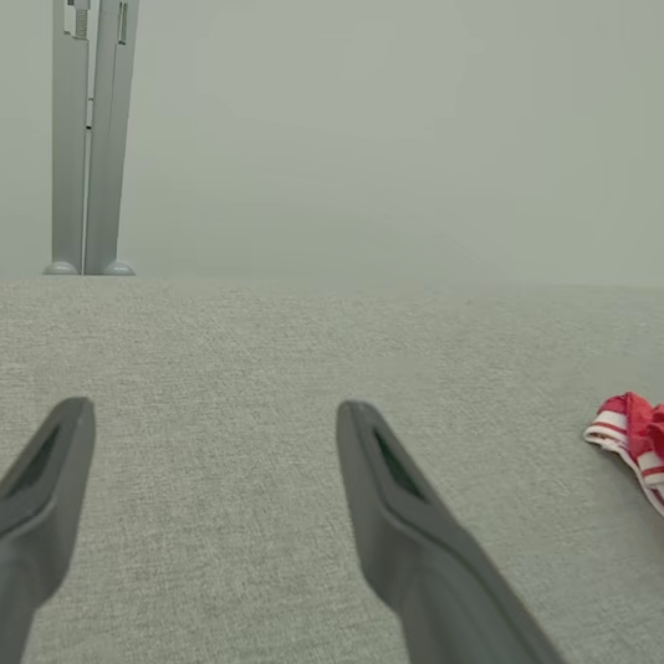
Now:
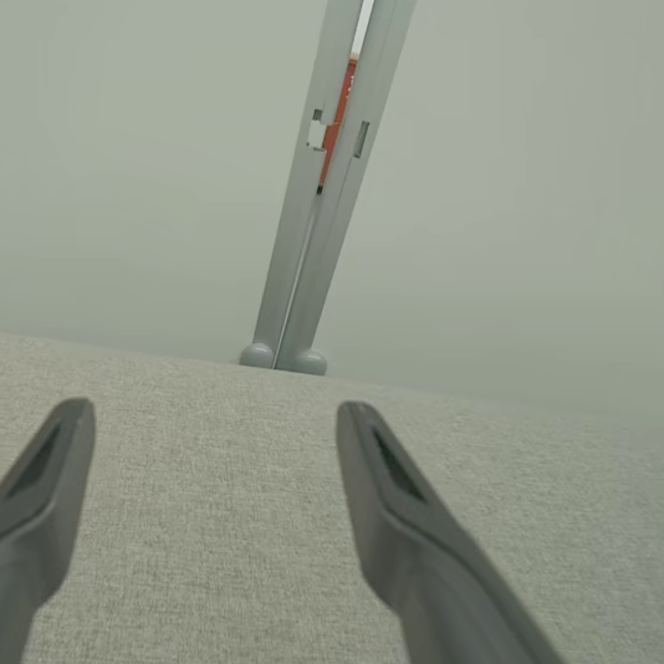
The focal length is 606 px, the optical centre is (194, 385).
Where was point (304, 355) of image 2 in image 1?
[110, 267]
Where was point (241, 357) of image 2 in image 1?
[44, 274]
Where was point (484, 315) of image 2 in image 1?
[279, 202]
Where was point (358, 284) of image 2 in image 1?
[150, 182]
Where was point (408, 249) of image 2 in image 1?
[193, 140]
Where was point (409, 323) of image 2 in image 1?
[209, 219]
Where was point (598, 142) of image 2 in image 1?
[359, 11]
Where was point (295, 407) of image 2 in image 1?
[50, 299]
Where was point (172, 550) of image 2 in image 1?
out of view
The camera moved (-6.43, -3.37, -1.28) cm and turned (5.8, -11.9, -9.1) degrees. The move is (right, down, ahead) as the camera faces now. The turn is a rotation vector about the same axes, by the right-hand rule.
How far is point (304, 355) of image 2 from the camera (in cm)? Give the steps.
In image 1: (110, 267)
Lens distortion: small
With the camera's turn undone = (110, 267) rotated by (-5.8, 11.9, 9.1) degrees = (251, 328)
Shift in x = 251 - 304 = -53 px
Pixels from centre = 251 - 194 = 57 px
Depth = (focal length × move right - pixels from centre × move ahead) / shift = (606 × (-6.43) - 57 × (-1.28)) / (-53) = (-3896.58 - (-72.96)) / (-53) = -3823.62 / (-53) = 72.1 cm
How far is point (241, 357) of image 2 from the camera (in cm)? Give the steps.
In image 1: (44, 274)
Lens distortion: small
With the camera's turn undone = (44, 274) rotated by (-5.8, 11.9, 9.1) degrees = (187, 327)
Shift in x = 187 - 241 = -54 px
Pixels from centre = 187 - 194 = -7 px
Depth = (focal length × move right - pixels from centre × move ahead) / shift = (606 × (-6.43) - (-7) × (-1.28)) / (-54) = (-3896.58 - 8.96) / (-54) = -3905.54 / (-54) = 72.3 cm
